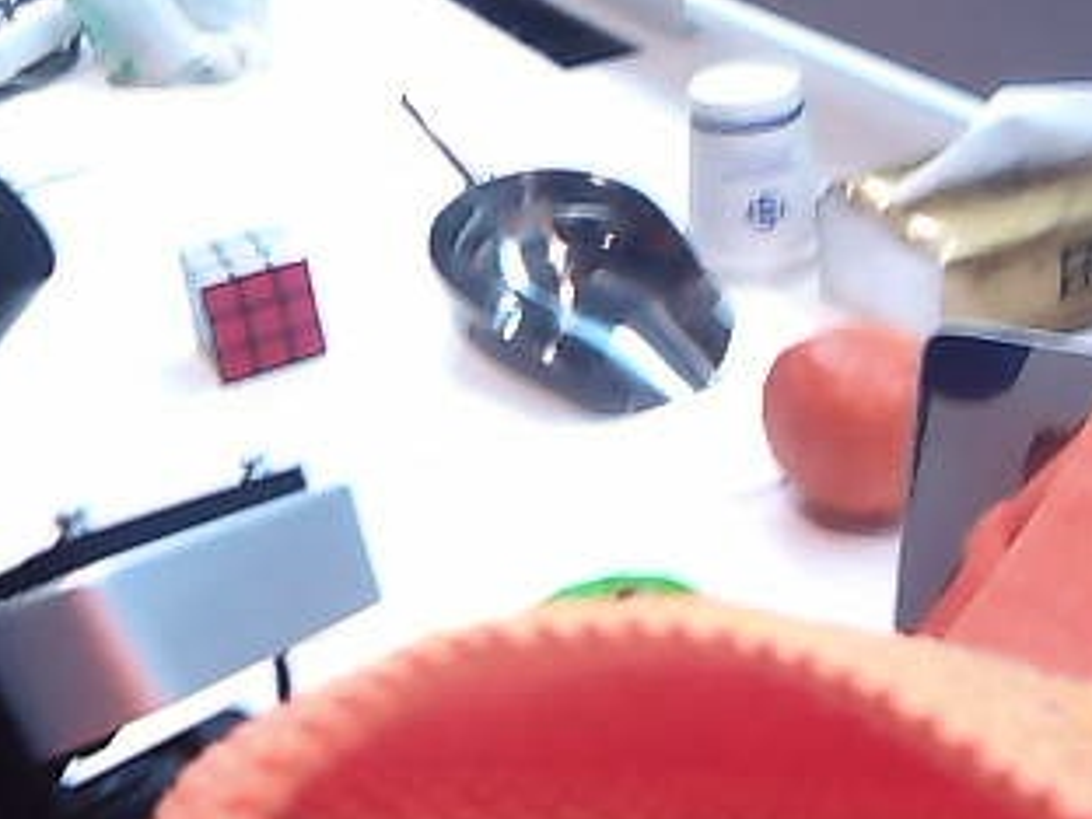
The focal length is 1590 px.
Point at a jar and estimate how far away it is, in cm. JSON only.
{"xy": [747, 159], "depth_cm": 77.0}
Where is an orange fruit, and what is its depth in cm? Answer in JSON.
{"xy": [838, 418], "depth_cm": 57.7}
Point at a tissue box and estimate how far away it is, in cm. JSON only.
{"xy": [1013, 229], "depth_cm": 67.8}
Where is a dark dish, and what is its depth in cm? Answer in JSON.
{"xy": [575, 285], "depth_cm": 76.3}
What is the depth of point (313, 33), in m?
1.316
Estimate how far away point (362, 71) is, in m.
1.207
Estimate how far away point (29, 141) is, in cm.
118.5
